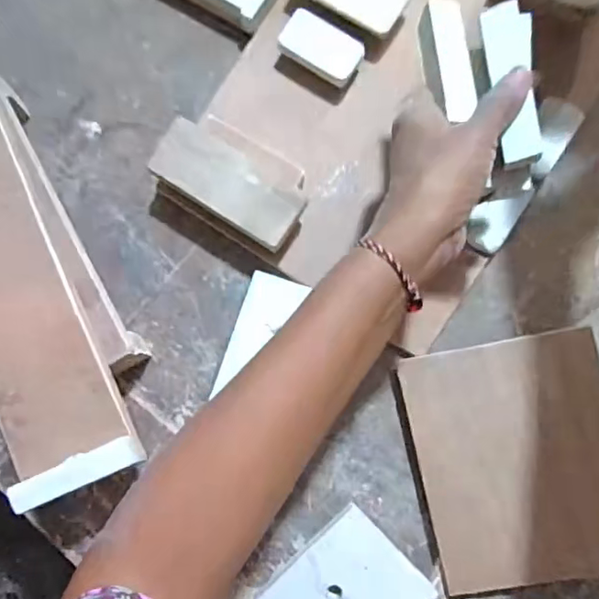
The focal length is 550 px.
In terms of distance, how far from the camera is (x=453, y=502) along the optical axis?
38.6 centimetres

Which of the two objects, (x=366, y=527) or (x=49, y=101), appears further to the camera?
(x=49, y=101)

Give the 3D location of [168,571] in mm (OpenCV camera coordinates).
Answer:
(-58, 121, 225)

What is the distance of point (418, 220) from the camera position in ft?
0.905

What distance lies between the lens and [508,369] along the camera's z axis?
399 millimetres

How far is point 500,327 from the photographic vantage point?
1.400 feet

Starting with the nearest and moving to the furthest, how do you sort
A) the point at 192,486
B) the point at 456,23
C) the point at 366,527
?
1. the point at 192,486
2. the point at 456,23
3. the point at 366,527

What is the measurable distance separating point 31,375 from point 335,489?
0.766ft

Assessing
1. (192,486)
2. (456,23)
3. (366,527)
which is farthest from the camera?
(366,527)

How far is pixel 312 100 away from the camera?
442 millimetres

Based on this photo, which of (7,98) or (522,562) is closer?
(522,562)

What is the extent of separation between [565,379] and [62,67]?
452 mm

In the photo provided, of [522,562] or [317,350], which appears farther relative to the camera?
[522,562]

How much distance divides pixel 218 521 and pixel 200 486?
0.72 inches

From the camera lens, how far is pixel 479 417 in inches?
15.58

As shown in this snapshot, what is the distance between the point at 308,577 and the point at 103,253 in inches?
11.54

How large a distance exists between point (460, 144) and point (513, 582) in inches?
11.56

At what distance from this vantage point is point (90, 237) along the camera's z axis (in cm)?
43.0

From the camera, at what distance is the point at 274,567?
0.391 meters

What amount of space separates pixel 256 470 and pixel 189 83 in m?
0.332

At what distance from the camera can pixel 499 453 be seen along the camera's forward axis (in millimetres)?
391

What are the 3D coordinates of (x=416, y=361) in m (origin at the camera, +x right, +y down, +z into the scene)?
(0.083, 0.047, 0.400)

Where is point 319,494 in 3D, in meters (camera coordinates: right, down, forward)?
(0.015, 0.148, 0.401)
